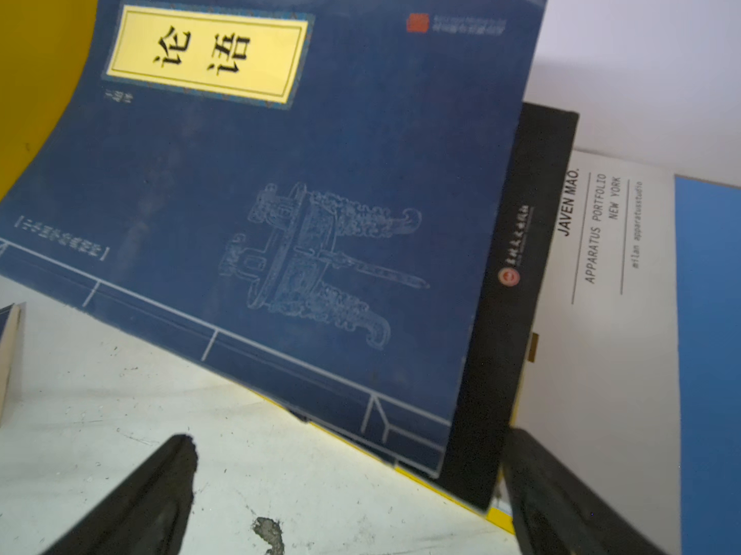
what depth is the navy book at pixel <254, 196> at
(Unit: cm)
11.7 cm
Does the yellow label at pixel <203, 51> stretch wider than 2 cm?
Yes
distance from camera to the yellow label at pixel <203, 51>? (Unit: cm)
13.9 cm
